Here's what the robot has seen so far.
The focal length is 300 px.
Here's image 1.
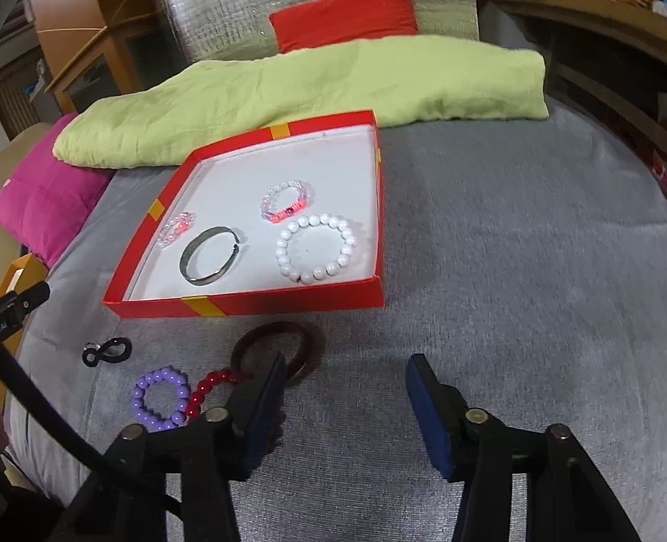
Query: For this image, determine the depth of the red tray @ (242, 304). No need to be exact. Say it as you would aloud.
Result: nineteen centimetres
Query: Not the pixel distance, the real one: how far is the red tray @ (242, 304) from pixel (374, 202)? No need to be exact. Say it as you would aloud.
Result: fourteen centimetres
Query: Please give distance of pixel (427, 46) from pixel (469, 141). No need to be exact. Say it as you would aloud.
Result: eighteen centimetres
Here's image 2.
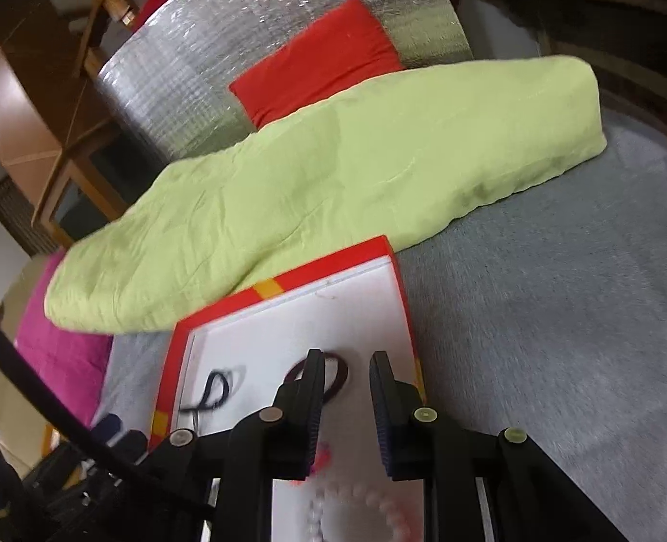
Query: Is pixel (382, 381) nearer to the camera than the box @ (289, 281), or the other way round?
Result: pixel (382, 381)
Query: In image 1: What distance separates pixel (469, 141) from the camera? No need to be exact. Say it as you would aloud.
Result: thirty centimetres
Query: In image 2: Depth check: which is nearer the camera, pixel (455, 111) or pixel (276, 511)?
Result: pixel (276, 511)
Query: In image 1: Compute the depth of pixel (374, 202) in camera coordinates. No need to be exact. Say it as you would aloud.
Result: twenty-five centimetres
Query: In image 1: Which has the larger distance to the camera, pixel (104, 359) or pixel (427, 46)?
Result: pixel (427, 46)
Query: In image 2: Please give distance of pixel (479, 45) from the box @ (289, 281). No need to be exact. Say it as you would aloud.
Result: eighty-one centimetres
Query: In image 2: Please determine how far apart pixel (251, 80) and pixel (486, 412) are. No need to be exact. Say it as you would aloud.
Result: eighty-one centimetres
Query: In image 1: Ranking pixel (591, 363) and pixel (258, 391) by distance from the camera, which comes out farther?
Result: pixel (591, 363)
